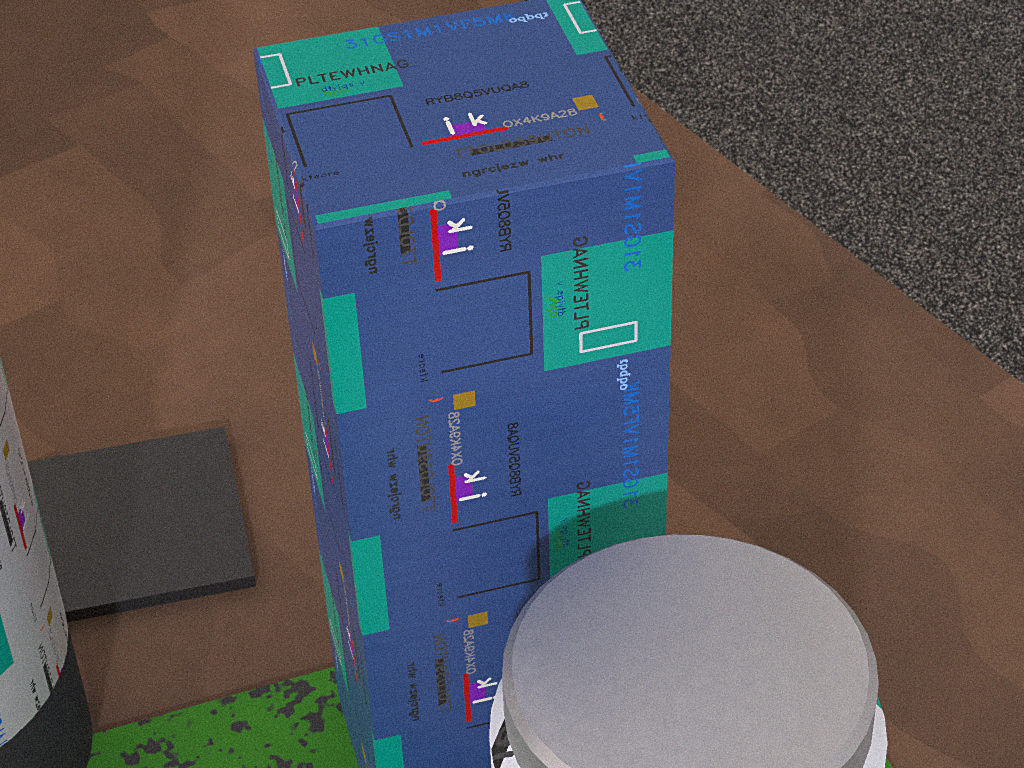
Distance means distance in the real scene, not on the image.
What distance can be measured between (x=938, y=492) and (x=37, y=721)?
0.278 m

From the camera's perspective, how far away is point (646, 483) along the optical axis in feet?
1.543

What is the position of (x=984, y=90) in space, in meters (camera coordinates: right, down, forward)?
(0.485, -0.301, 2.163)

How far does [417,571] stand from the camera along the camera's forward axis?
1.537ft

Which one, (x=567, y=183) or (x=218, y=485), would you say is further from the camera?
(x=218, y=485)

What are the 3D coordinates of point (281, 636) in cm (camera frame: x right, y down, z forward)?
(-6.7, 7.3, 60.9)

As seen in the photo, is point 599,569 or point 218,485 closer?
point 599,569

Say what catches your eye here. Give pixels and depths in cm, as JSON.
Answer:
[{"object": "tile", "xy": [143, 523], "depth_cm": 63.9}]

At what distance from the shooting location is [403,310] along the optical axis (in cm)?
41.9

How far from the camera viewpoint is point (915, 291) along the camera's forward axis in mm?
1924

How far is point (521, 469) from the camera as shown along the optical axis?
1.498ft

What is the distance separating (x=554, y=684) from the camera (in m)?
0.415

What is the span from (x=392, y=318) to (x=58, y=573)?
0.243 metres

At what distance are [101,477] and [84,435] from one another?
27 millimetres

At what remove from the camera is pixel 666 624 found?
426mm

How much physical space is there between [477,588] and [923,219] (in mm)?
1591

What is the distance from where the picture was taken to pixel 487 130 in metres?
0.422
